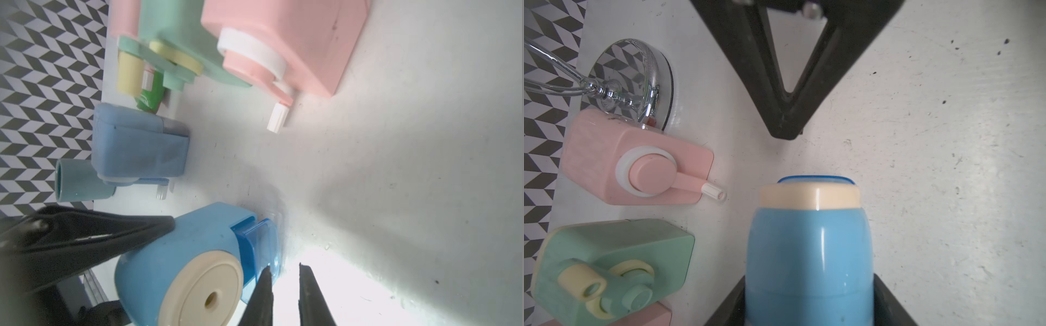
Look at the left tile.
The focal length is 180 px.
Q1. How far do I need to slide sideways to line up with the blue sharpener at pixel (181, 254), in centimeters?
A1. 5.8 centimeters to the left, roughly.

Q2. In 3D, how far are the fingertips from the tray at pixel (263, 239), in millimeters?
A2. It measures 45 millimeters.

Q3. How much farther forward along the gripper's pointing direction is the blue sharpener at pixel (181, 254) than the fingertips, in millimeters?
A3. The blue sharpener at pixel (181, 254): 14 millimeters.

